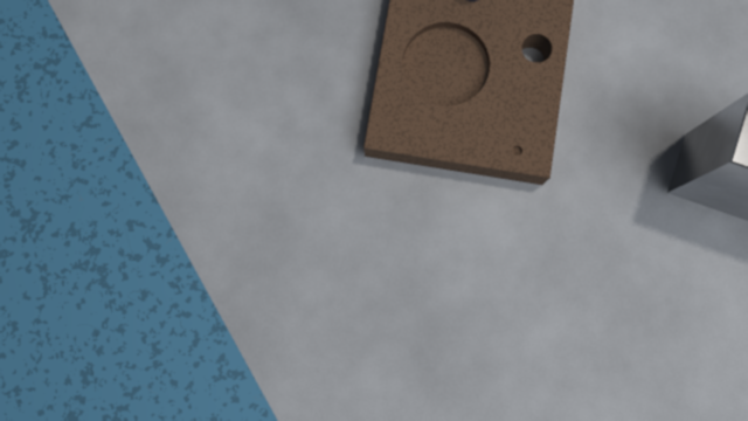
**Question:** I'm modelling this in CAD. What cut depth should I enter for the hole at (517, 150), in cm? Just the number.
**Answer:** 0.3

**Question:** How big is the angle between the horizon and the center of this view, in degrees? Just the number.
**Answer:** 81

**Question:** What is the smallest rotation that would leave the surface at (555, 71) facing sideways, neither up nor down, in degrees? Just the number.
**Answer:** 90

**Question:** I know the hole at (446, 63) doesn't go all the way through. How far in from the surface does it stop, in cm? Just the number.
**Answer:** 0.7

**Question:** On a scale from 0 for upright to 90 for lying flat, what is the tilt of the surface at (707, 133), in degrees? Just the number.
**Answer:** 0

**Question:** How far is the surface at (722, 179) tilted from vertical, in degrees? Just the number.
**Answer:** 0

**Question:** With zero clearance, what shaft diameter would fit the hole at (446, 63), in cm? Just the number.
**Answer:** 5.0

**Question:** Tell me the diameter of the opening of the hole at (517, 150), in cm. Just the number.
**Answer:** 0.6

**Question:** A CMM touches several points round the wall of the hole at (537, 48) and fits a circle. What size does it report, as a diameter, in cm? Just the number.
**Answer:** 1.7

